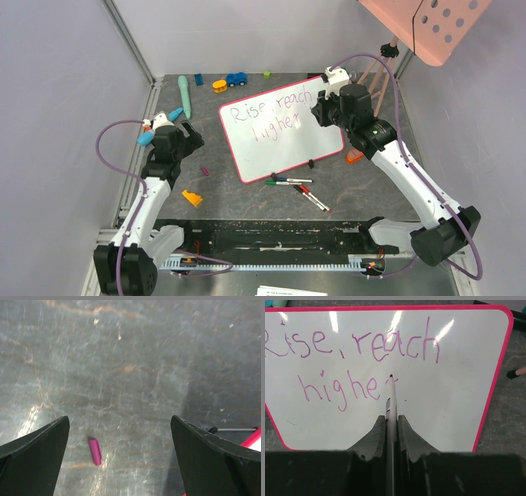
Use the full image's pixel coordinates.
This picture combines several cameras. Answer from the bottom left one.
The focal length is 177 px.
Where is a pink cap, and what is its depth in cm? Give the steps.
Position in the image: (94, 451)
Endpoints: (92, 438), (99, 465)
Span in pixels = sqrt((99 - 92)^2 + (465 - 438)^2) = 28 px
Actual span ≈ 4.4 cm
Distance = focal length * actual span / span in pixels = 177 * 4.4 / 28 = 27.8 cm
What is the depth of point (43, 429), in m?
0.114
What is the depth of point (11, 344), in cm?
25.4
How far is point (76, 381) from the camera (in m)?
0.282
